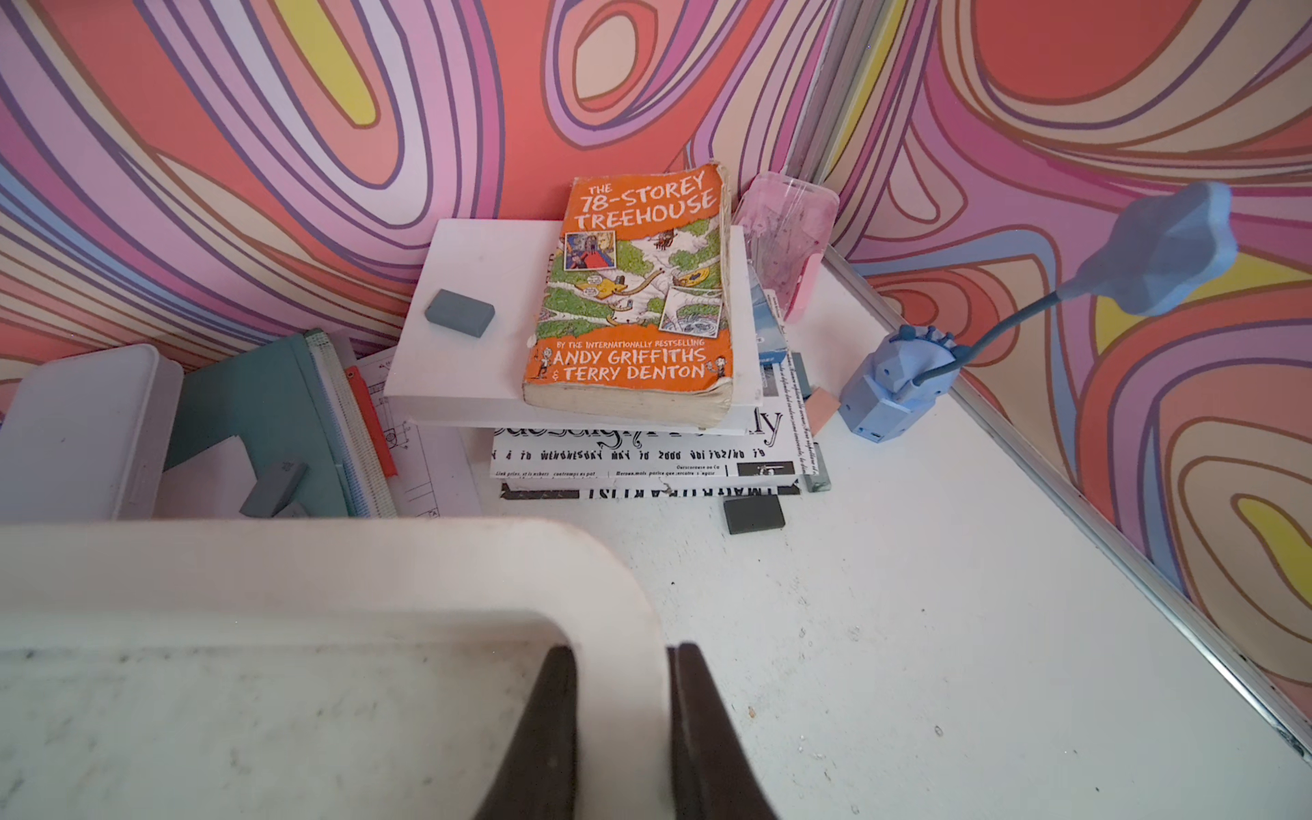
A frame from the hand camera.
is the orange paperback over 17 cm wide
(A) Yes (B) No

(B) No

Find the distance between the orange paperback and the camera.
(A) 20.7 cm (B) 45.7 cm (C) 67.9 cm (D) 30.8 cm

(D) 30.8 cm

